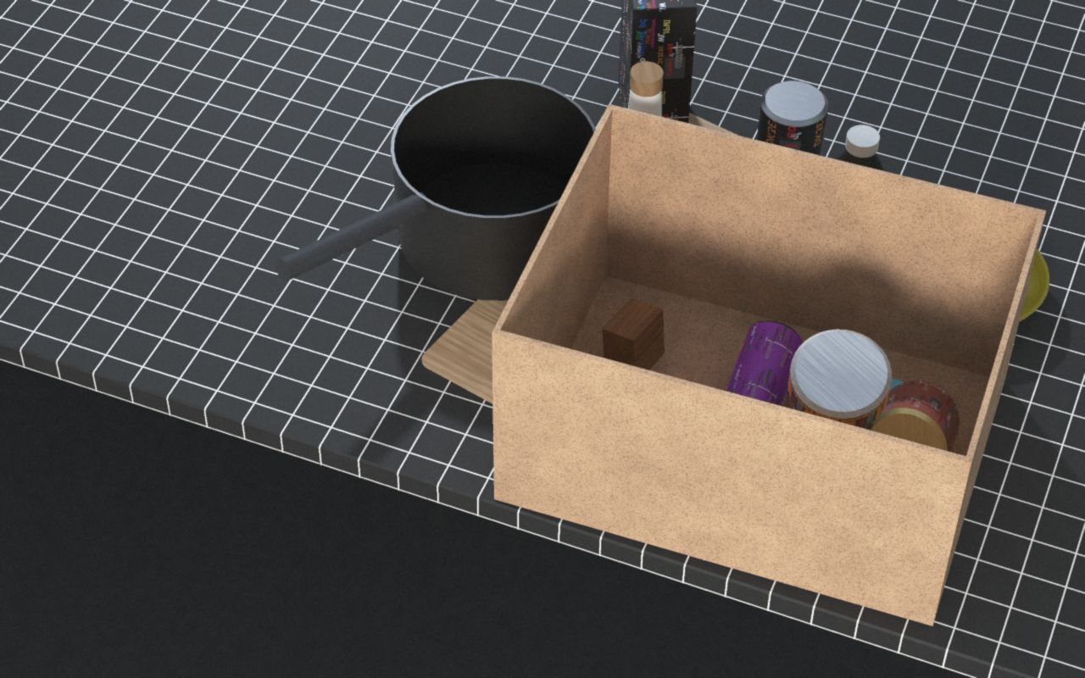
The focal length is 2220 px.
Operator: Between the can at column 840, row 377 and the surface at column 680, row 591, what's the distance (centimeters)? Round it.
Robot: 88 cm.
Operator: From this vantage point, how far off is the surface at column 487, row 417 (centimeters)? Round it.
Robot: 206 cm.
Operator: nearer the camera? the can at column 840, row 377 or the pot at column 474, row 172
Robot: The can.
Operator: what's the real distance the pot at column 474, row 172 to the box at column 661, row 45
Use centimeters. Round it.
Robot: 23 cm.
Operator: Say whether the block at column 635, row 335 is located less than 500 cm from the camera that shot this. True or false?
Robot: True.
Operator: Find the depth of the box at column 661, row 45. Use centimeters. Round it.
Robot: 222 cm.
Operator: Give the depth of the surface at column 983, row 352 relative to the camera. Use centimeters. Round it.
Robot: 207 cm.
